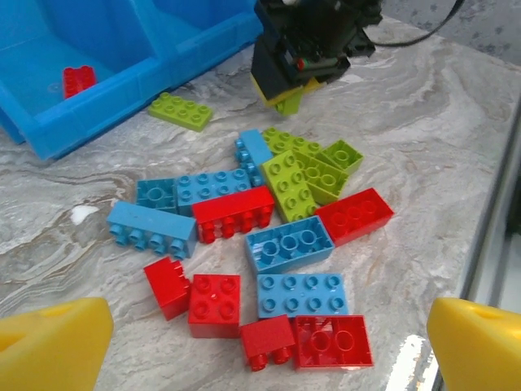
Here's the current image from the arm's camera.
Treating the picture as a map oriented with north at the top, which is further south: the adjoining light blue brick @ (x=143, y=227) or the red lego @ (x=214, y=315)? the red lego
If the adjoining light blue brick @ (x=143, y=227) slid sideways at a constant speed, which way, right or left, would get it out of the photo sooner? left
